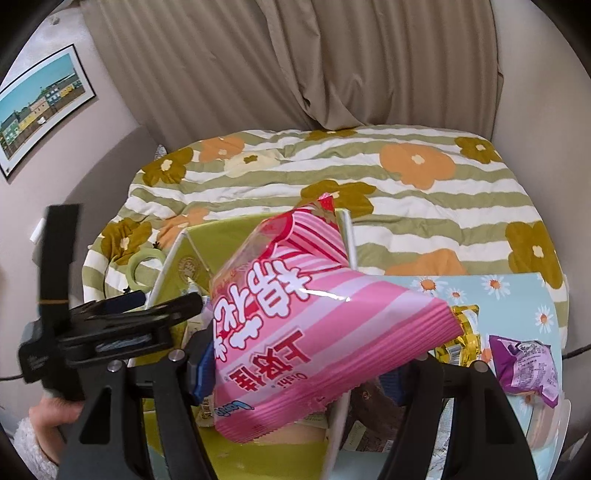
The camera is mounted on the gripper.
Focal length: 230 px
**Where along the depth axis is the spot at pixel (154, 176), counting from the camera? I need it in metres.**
Looks like 0.951 metres.

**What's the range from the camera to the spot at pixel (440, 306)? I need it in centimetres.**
It's about 6.2 centimetres away.

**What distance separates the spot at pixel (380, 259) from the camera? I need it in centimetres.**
About 54.2 centimetres from the camera.

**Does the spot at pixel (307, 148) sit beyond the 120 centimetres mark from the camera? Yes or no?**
No

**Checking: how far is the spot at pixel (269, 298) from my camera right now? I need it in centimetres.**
Roughly 8.0 centimetres from the viewpoint.

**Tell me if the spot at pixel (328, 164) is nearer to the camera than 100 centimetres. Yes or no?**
Yes

